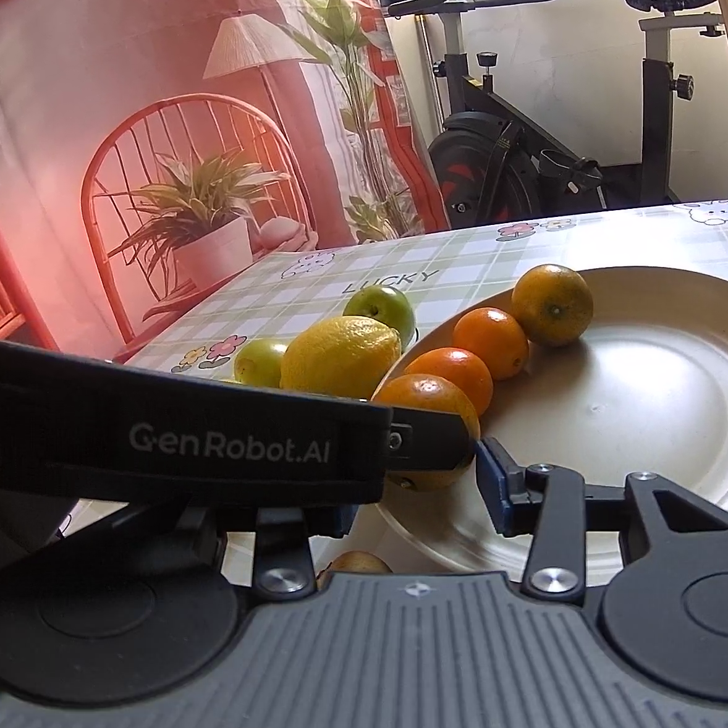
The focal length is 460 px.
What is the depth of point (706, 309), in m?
0.196
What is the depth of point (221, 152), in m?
0.689
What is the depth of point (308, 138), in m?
0.819
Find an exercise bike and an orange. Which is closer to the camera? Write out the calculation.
Exercise bike: at (501, 167), depth ≈ 112.0 cm
Orange: at (490, 335), depth ≈ 21.5 cm
Comparison: 21.5 < 112.0
Closer to the camera: orange
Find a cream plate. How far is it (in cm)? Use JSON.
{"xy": [690, 379], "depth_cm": 18.0}
